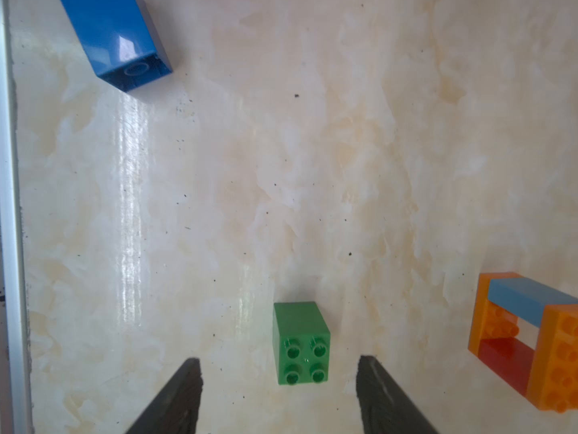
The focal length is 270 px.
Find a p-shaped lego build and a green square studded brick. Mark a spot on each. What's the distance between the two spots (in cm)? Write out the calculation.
P-shaped lego build: pixel (550, 373), depth ≈ 16.7 cm
Green square studded brick: pixel (300, 332), depth ≈ 16.5 cm
Gap in the image plane ≈ 15.6 cm
Depth gap = 16.7 − 16.5 = 0.2 cm
Distance = √(gap in the image plane² + depth gap²) = √(15.6² + 0.2²) = 15.6 cm
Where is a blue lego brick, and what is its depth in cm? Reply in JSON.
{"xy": [107, 13], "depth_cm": 12.7}
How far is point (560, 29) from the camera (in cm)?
18.8
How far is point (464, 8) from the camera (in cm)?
17.7
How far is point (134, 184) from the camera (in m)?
0.172
